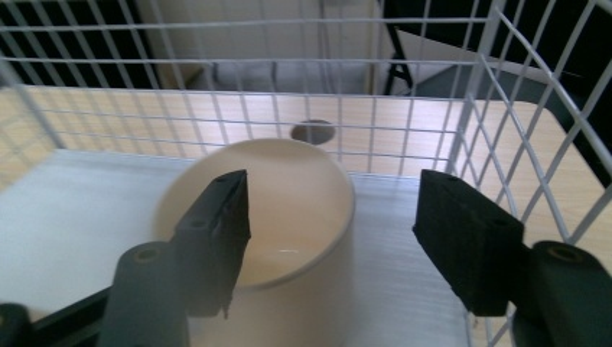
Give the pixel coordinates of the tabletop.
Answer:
(312, 130)

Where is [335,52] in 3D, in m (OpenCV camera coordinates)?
(0.171, -0.682, 1.779)

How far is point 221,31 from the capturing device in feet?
6.006

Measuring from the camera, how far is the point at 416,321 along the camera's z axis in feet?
0.570

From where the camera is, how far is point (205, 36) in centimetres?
186.2

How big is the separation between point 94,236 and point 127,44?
1276 millimetres

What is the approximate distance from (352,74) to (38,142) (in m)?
1.360

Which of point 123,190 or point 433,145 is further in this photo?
point 433,145

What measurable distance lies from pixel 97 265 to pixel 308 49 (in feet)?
5.691

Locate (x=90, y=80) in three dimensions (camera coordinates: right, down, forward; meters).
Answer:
(-0.735, -0.317, 1.064)

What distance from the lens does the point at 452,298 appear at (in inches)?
7.17

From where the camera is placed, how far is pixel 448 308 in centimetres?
17.8

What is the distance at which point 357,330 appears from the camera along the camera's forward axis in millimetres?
173

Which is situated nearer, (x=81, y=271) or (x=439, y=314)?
(x=439, y=314)

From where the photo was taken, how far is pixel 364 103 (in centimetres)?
38.3

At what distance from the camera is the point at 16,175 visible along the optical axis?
331 millimetres

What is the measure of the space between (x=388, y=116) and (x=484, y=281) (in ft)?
0.995

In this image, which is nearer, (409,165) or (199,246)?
(199,246)
